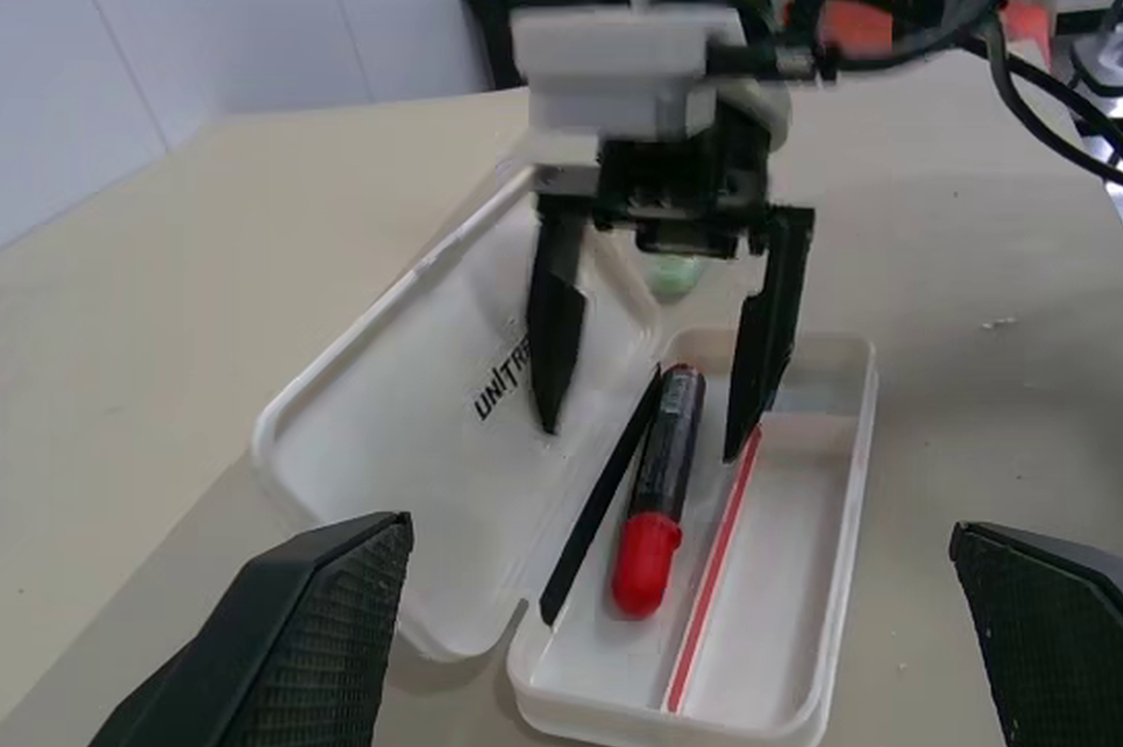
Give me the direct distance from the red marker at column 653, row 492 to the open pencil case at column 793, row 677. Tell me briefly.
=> That's roughly 7.6 cm.
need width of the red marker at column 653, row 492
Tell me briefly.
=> 1.6 cm wide.
